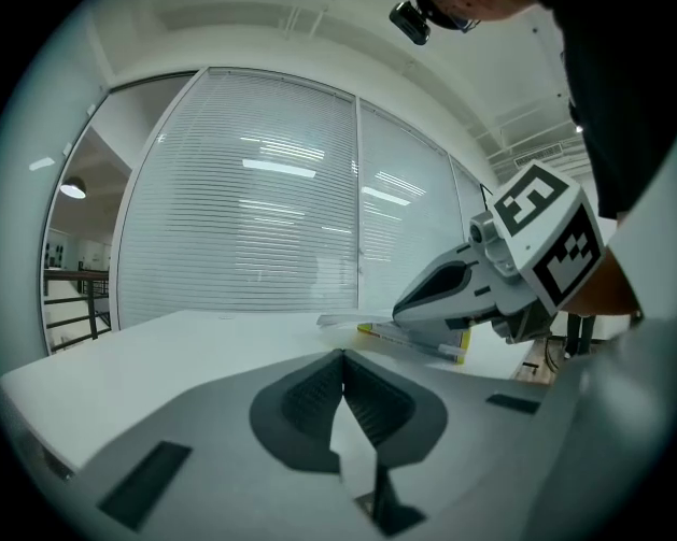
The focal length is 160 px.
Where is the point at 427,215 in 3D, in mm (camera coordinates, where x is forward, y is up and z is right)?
(979, 369, 601)

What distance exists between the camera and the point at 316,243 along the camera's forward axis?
68.2cm

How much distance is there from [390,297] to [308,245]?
1.619 ft

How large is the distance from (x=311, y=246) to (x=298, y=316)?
28.9cm

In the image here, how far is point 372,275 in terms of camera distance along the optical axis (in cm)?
78.5

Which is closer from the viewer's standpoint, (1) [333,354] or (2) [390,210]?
(1) [333,354]

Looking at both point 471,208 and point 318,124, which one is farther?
point 471,208

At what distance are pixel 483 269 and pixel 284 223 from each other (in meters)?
0.651

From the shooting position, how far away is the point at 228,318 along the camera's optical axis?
45.2cm

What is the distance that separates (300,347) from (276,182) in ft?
2.135

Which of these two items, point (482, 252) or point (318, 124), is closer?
point (482, 252)

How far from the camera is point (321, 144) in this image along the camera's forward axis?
70.6 centimetres

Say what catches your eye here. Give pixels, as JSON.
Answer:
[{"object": "book", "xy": [417, 337]}]

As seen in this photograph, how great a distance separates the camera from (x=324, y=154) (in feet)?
2.334

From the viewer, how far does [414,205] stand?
93.2 centimetres

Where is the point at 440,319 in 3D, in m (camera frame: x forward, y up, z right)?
(0.131, -0.046, 0.093)

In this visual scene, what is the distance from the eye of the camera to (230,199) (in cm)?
54.1

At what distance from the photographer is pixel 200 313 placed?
0.460 meters
